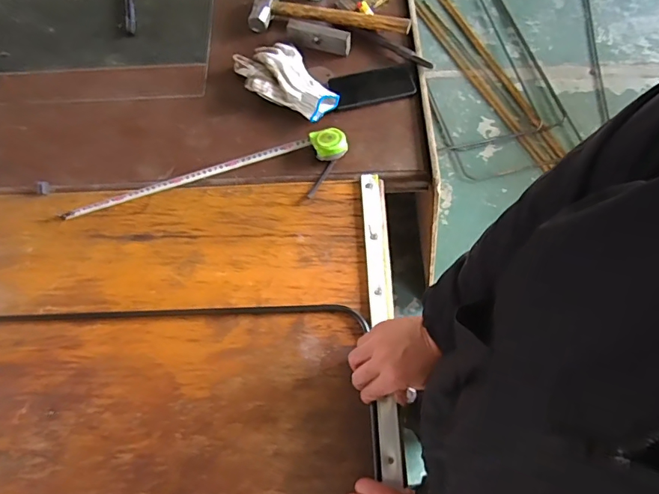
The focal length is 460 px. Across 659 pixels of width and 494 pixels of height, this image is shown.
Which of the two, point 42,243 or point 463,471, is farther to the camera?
point 42,243

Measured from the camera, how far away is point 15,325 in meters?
0.71

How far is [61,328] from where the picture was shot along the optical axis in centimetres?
70.0

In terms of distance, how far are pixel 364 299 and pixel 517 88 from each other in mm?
1455

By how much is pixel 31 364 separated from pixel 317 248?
18.31 inches

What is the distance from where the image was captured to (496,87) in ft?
5.88

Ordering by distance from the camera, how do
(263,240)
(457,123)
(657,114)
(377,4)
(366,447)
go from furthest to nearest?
(457,123) → (377,4) → (263,240) → (366,447) → (657,114)

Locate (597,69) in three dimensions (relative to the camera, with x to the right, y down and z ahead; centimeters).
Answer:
(105.3, -69.4, 179.2)

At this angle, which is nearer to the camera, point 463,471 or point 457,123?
point 463,471

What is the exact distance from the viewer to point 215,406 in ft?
2.14

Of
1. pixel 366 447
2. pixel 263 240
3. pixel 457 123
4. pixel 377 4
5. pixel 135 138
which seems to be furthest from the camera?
pixel 457 123

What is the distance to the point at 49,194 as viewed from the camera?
793 millimetres

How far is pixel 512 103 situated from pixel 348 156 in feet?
4.02

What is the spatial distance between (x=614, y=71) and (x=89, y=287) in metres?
2.01

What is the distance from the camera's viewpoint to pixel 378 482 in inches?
21.89

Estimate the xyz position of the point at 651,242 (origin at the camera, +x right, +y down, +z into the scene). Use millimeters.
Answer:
(153, -2, 217)

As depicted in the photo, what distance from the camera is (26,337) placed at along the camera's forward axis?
2.290 ft

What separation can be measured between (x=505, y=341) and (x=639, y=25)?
2190 mm

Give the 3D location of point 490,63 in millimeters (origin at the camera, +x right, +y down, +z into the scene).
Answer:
(649, -742, 1846)

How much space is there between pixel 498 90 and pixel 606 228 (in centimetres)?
173.2

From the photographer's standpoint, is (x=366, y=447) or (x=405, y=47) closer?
(x=366, y=447)

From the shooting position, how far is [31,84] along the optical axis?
895mm

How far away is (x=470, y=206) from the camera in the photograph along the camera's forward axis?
5.238ft
